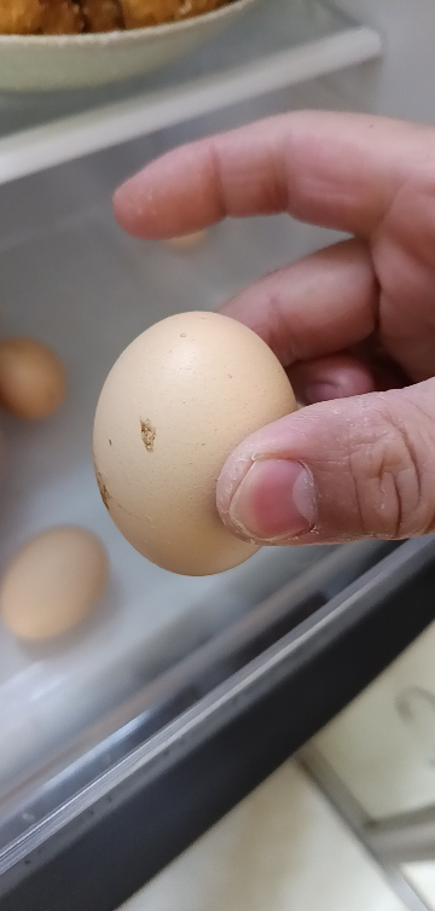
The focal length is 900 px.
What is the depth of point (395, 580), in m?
0.24
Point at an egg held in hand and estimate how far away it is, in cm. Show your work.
Pixel: (183, 435)
Endpoints: (156, 563), (209, 314)
Apparent size = √((209 - 156)² + (563 - 314)²) = 255 px
Actual size ≈ 5.0 cm
Distance = focal length × actual size / apparent size = 900 × 5.0 / 255 = 17.6 cm
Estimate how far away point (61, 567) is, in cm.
24.0
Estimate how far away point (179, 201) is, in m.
0.23
